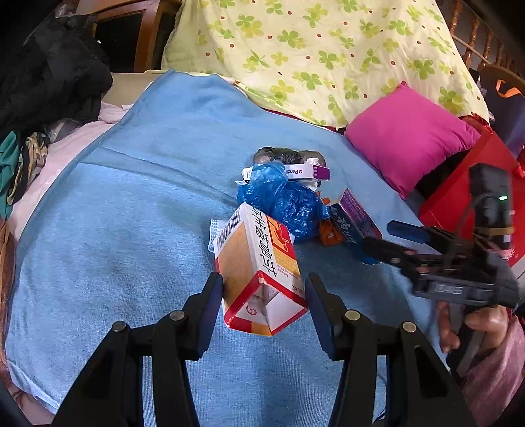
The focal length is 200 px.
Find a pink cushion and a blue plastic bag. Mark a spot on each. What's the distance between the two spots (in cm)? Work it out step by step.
Pink cushion: at (405, 134), depth ≈ 41.4 cm
Blue plastic bag: at (287, 200), depth ≈ 20.5 cm
Gap in the image plane ≈ 44.3 cm
Depth gap = 41.4 - 20.5 = 20.9 cm
Straight-line distance = √(gap in the image plane² + depth gap²) = √(44.3² + 20.9²) = 49.0 cm
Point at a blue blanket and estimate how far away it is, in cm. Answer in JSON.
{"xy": [114, 243], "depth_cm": 16.8}
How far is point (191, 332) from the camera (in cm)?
6.9
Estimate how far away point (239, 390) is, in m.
0.123
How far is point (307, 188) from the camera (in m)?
0.213
